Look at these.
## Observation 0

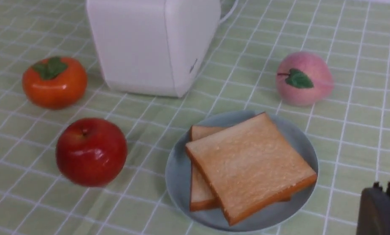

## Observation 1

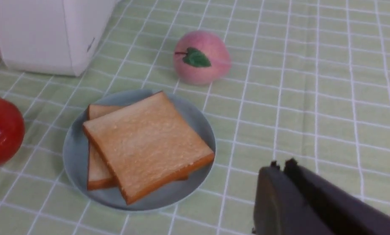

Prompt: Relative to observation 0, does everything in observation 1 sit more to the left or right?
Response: left

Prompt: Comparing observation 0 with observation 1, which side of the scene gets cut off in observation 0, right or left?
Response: right

